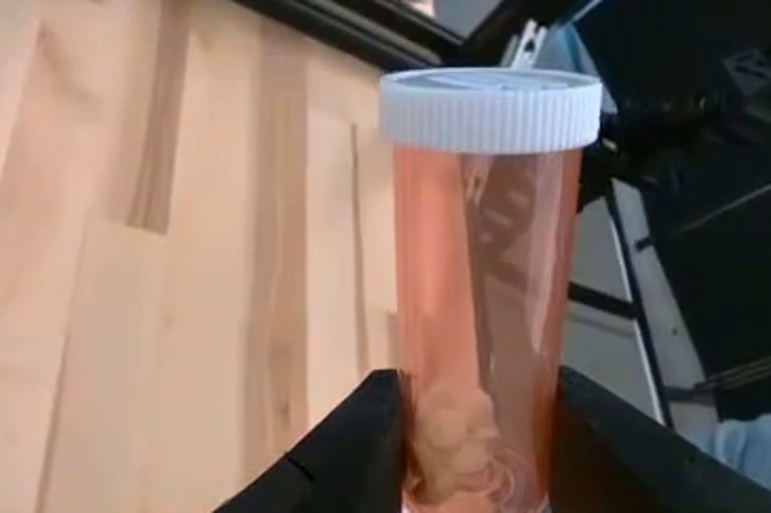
Prompt: The orange medicine bottle at pixel (476, 298) is how far from the camera?
Response: 3.2 inches.

Prompt: Figure out if the end effector must move up or down in its own image frame to point at the orange medicine bottle at pixel (476, 298).
Response: Up.

